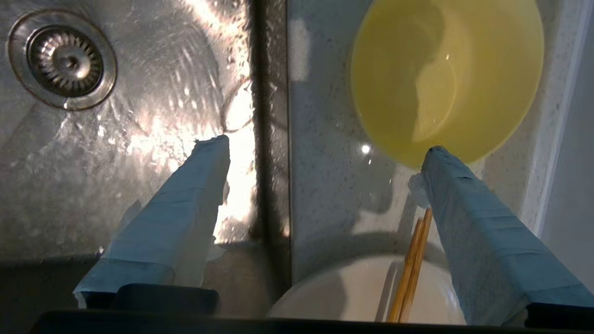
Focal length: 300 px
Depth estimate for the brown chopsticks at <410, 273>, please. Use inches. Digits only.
9.5
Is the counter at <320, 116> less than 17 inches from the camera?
Yes.
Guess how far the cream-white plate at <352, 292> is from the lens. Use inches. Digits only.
9.9
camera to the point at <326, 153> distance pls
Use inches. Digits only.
8.9
